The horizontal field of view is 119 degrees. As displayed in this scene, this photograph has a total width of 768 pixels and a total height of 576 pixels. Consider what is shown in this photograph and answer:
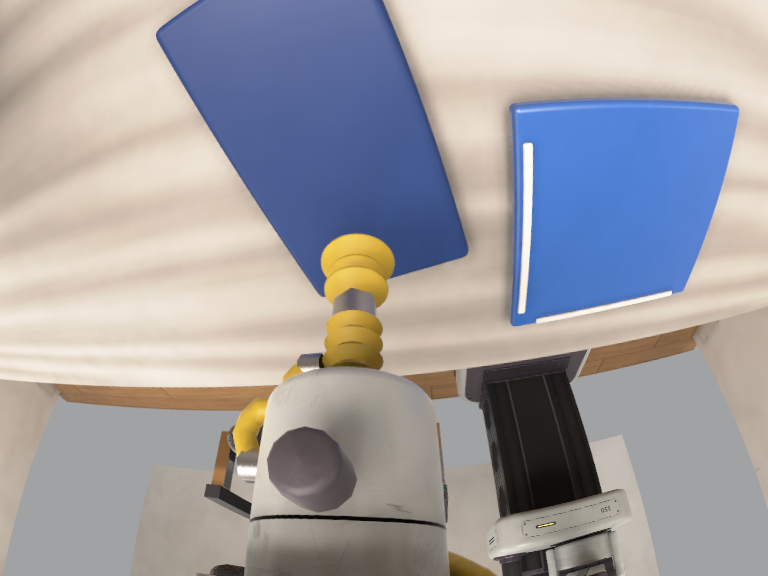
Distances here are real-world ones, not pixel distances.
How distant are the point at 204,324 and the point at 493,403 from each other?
1.100 meters

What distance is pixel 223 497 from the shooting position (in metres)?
0.834

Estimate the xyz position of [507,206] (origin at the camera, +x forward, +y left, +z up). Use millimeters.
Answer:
(161, -57, 38)

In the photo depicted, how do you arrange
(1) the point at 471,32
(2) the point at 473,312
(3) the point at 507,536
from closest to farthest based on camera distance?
(1) the point at 471,32 < (2) the point at 473,312 < (3) the point at 507,536

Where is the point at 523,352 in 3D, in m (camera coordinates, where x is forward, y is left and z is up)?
(0.241, -0.097, -0.045)

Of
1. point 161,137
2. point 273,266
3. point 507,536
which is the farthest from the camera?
point 507,536

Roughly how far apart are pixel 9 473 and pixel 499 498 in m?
2.858

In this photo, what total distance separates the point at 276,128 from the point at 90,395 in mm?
2794

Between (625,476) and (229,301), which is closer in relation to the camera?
(229,301)

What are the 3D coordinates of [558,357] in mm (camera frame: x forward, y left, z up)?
(1142, -592, -236)

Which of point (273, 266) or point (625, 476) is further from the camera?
point (625, 476)

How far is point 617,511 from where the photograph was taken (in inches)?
24.43

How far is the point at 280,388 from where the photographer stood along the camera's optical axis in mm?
73

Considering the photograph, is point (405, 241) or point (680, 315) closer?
point (405, 241)

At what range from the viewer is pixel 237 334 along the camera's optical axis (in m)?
0.222

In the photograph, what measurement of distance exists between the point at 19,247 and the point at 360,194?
240 millimetres

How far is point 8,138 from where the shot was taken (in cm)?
11.3

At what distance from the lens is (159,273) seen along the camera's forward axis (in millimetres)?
184

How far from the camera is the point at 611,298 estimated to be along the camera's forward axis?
192mm

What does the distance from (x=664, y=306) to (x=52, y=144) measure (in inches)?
15.36

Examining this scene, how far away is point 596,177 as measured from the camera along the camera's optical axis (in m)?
0.139

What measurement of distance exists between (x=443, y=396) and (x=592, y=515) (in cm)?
115.8

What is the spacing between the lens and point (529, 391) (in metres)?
1.146
